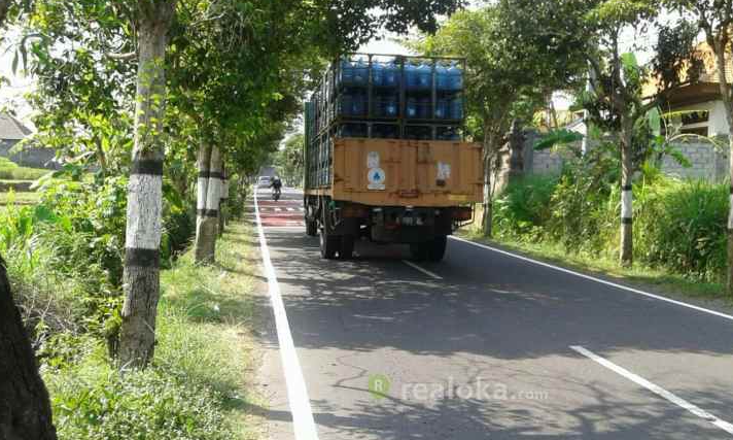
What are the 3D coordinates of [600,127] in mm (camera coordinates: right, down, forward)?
(5087, -2013, 16317)

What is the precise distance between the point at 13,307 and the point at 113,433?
1114mm

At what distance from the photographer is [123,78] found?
7924 millimetres

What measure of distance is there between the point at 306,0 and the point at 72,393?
9.44 m

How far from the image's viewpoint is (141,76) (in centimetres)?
593

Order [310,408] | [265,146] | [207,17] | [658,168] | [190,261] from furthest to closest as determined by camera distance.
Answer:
[265,146], [658,168], [190,261], [207,17], [310,408]

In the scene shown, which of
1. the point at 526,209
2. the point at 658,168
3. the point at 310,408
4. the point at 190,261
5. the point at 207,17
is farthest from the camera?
the point at 526,209

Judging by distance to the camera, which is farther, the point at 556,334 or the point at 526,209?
the point at 526,209

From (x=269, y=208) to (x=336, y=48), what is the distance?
97.9ft

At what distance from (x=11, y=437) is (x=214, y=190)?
36.8ft

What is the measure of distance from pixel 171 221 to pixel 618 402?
1273 centimetres

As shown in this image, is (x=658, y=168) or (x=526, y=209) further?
(x=526, y=209)

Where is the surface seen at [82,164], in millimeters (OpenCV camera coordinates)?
(-3713, -728, 9719)

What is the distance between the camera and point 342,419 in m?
5.49

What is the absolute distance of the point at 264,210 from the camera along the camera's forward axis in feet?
131

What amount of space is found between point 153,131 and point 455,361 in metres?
3.51

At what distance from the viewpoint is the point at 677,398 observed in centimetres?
601

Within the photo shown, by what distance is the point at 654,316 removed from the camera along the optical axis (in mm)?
9620

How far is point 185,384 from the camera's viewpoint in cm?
552

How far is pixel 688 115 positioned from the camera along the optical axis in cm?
2645

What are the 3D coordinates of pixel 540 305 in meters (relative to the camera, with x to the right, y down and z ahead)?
(2.41, 1.18, 10.38)

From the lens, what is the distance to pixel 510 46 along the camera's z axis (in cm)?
1647

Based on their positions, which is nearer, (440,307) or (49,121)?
(49,121)
